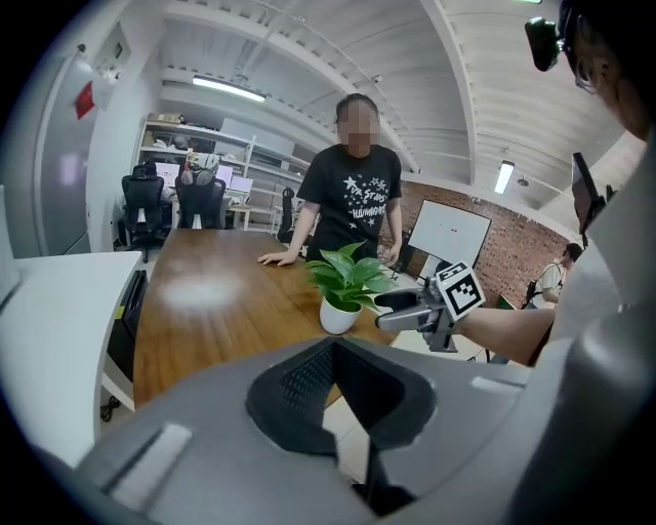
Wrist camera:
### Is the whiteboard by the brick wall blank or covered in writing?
The whiteboard looks blank.

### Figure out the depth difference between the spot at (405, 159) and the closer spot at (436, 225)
roughly 0.67 meters

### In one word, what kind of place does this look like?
Office

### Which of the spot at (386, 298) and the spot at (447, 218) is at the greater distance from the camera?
the spot at (447, 218)

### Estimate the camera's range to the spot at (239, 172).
roughly 2.41 meters

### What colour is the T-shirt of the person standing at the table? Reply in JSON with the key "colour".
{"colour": "black"}

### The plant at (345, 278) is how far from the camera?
roughly 0.30 meters

